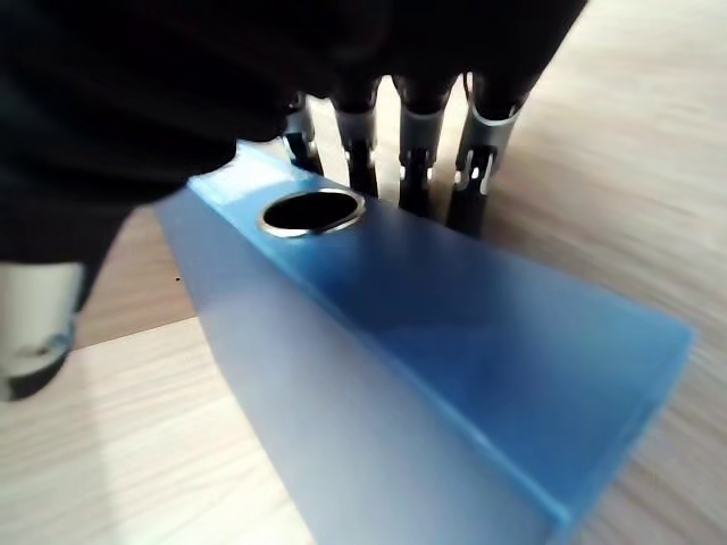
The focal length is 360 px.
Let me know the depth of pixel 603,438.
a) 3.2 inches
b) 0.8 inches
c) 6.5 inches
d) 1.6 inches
a)
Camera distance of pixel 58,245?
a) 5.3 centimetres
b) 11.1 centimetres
b)
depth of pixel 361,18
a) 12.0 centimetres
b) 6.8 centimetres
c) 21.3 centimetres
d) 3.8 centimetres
b)
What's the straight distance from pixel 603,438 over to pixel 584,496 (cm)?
1.5 centimetres
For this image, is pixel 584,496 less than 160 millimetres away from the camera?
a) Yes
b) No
a)
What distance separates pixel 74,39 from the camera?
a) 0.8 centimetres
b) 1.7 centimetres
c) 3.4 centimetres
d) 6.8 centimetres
d)
